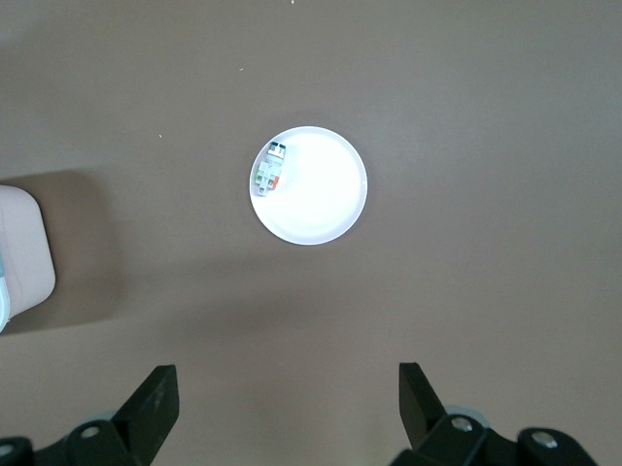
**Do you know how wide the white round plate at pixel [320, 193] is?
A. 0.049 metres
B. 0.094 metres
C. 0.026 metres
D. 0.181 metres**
D.

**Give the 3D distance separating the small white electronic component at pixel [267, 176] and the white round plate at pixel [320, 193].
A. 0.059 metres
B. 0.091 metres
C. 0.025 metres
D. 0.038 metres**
B.

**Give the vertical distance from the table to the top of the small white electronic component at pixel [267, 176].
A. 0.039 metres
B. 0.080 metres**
A.

